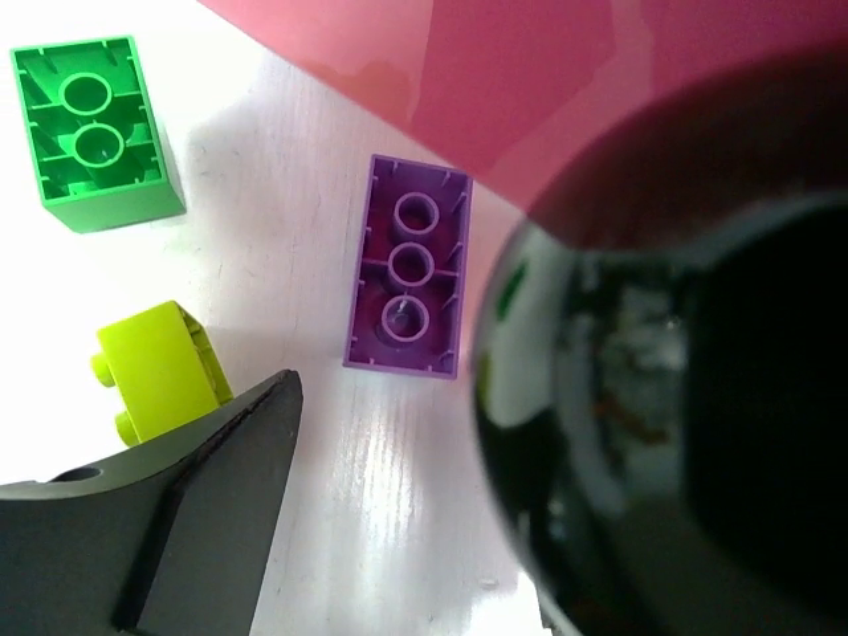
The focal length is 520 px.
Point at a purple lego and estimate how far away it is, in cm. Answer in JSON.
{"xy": [414, 244], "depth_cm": 15.1}
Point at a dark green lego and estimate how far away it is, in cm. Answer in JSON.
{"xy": [101, 172], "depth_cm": 13.9}
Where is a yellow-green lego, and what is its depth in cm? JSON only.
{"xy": [157, 354], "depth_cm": 12.2}
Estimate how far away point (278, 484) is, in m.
0.131
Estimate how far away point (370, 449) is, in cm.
15.7
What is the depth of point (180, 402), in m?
0.121
